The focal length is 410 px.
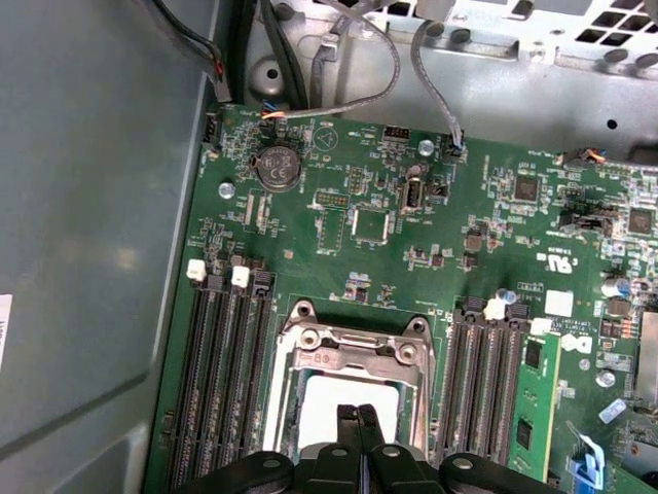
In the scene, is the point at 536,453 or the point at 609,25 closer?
the point at 536,453

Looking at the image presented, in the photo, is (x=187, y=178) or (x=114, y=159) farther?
(x=187, y=178)

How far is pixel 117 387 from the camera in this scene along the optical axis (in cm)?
15.8

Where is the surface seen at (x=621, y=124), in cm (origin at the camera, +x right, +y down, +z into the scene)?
(15.7, -6.9, 21.7)

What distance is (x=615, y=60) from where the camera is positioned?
0.218 meters

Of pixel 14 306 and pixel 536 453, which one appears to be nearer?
pixel 14 306

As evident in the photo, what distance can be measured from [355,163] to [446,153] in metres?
0.045

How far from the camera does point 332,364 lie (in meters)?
0.188

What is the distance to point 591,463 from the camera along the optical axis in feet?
0.586

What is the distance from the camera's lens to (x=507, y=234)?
199 millimetres

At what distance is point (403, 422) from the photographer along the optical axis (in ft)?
0.630

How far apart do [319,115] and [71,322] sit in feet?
0.463

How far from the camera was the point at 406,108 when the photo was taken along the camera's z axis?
21.9cm

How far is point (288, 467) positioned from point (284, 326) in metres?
0.102

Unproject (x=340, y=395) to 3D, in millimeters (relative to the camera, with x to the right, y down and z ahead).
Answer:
(5, 65, 185)

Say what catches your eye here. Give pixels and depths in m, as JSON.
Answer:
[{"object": "cpu", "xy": [338, 396], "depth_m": 0.185}, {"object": "case wall", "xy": [93, 226], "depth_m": 0.127}, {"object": "green module", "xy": [534, 407], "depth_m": 0.173}, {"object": "cover", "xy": [354, 354], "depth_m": 0.189}]

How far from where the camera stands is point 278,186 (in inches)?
7.74

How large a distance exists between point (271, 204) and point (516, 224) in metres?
0.121
